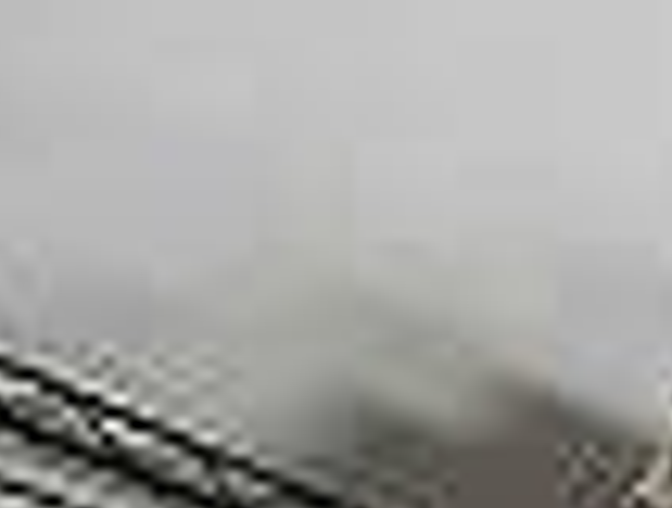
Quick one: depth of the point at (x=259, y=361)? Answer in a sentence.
Along the camera's viewing axis, the point at (x=259, y=361) is 530 mm out.
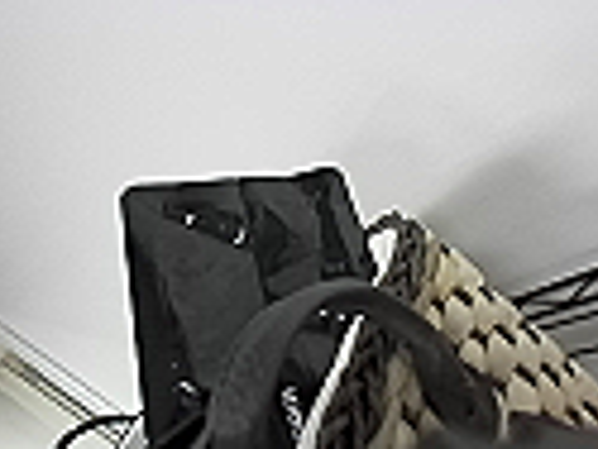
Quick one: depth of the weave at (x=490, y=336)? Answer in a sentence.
Along the camera's viewing axis, the weave at (x=490, y=336) is 184 mm out.
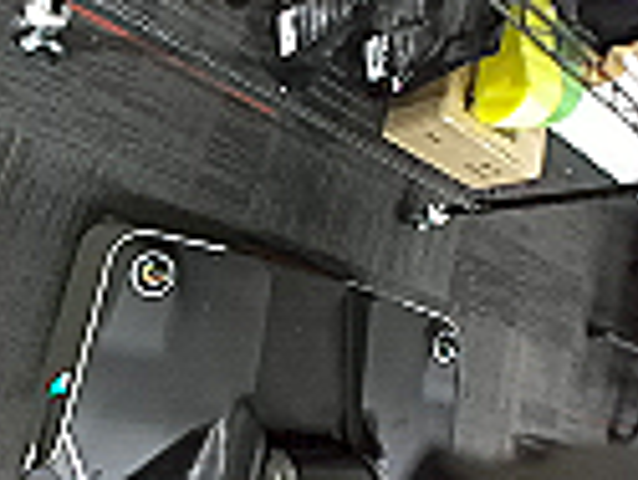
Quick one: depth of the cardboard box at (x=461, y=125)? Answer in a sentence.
Along the camera's viewing axis, the cardboard box at (x=461, y=125) is 789 mm out.
